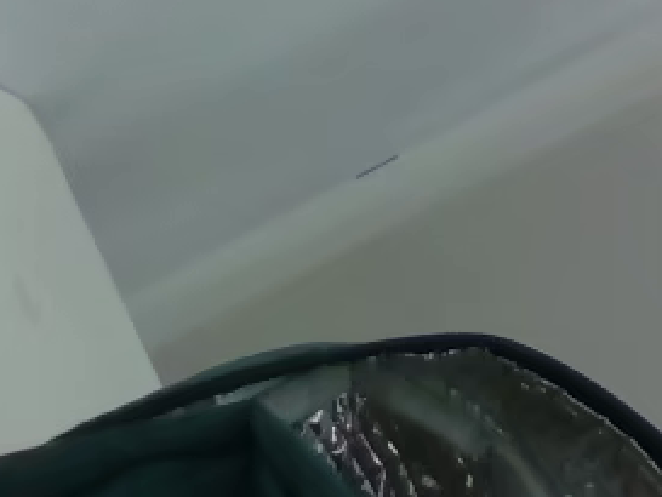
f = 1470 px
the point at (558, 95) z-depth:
136.9cm
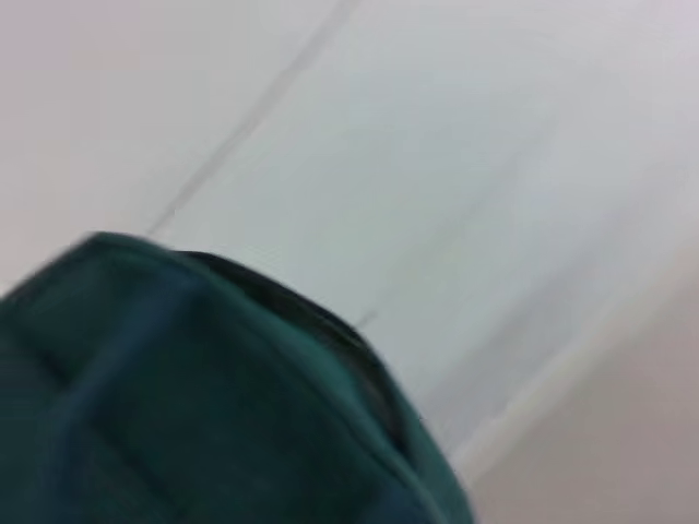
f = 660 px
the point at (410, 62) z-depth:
62.1cm
